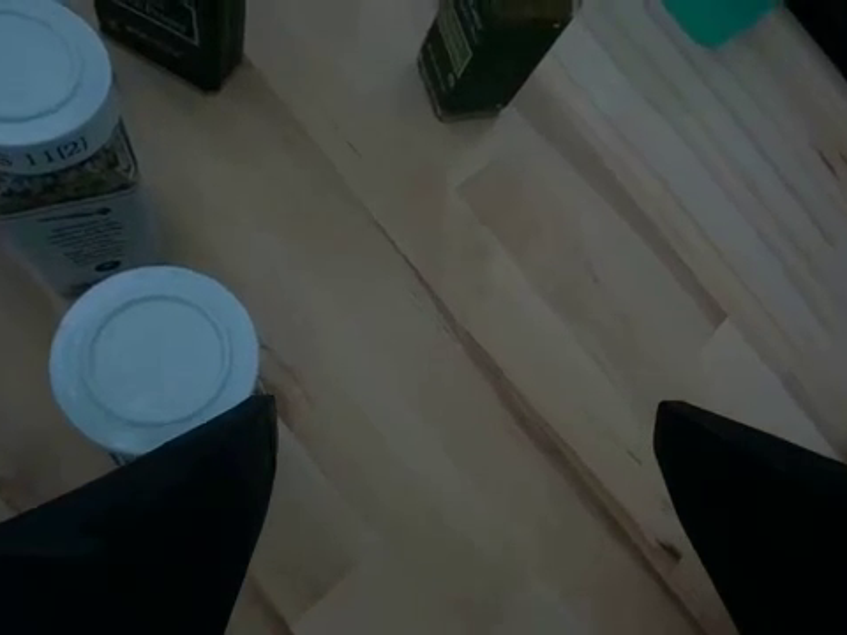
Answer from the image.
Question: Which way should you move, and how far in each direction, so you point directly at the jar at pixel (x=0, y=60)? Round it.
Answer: Left 0.11 meters / up 0.07 meters

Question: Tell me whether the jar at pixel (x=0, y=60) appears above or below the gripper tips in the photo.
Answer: Above

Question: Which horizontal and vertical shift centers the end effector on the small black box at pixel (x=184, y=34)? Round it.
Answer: Left 0.11 meters / up 0.08 meters

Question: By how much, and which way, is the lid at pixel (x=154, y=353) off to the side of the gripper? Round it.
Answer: Left 0.07 meters

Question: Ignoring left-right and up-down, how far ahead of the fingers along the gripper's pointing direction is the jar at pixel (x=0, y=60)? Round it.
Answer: Approx. 0.05 meters

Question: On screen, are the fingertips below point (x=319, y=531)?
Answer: No

